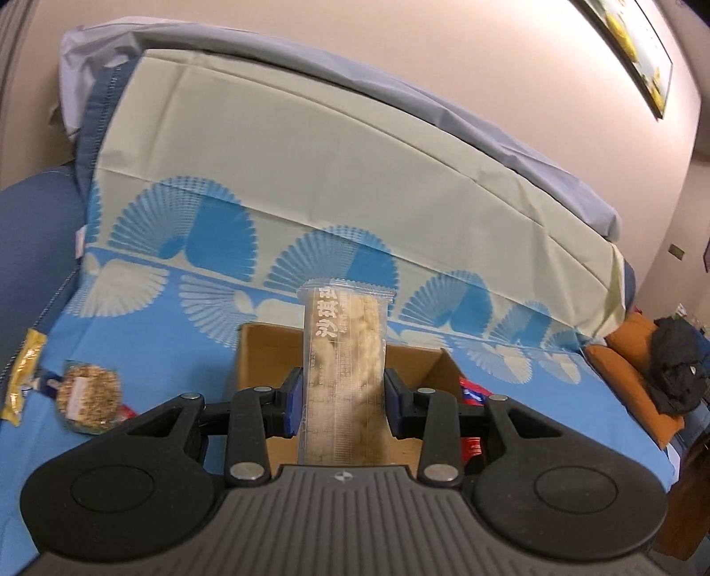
[INFO] the blue cloth @ <187, 355>–the cardboard box @ <266, 355> distance: 15.0 centimeters.
[INFO] camera-nearest of the surface at <160, 229> and the surface at <435, 455>: The surface at <435, 455>.
[INFO] the surface at <136, 447> depth: 6.0 centimeters.
[INFO] the cardboard box @ <266, 355> depth: 37.1 centimeters.
[INFO] Euclidean distance the surface at <243, 245> to the surface at <136, 447>: 53.3 centimeters.
[INFO] distance from camera to the blue cloth @ <187, 355>: 43.1 centimeters.
